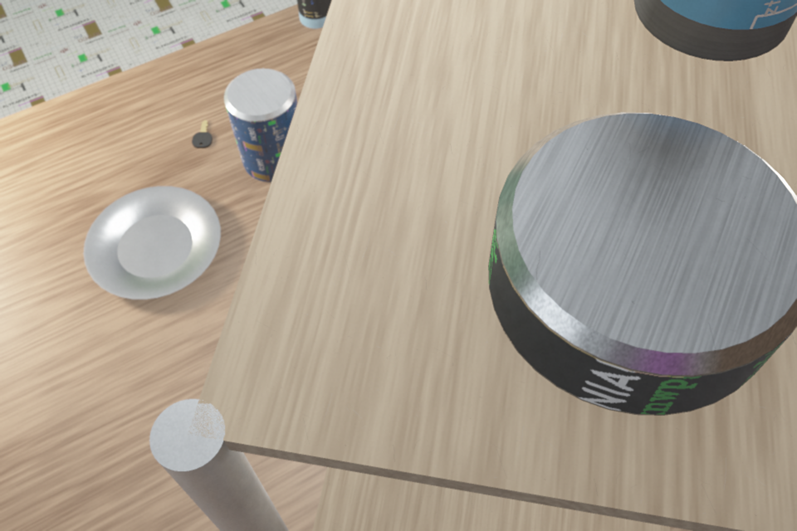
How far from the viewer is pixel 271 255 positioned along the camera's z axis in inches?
9.69

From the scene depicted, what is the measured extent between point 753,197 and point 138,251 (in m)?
0.728

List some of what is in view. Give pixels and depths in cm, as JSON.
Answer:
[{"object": "plate", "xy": [152, 242], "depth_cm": 84.2}]

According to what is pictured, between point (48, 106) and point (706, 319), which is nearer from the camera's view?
point (706, 319)

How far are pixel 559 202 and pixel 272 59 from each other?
0.840 metres

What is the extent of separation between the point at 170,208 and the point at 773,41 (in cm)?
69.4

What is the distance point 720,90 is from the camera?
0.917 ft

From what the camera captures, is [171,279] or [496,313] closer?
[496,313]

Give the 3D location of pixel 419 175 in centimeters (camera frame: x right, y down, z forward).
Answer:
(0.7, -3.0, 26.2)

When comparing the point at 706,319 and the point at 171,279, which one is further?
the point at 171,279

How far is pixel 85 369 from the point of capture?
769mm

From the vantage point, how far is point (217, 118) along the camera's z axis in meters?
0.939

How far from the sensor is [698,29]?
27.8 cm

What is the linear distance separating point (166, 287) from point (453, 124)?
59.2cm

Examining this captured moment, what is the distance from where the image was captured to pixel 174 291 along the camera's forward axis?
79.7 cm

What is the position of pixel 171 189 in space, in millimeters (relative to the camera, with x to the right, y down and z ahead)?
(-251, -84, 866)

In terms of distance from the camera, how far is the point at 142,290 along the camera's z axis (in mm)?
801

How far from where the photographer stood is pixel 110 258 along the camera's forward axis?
827mm
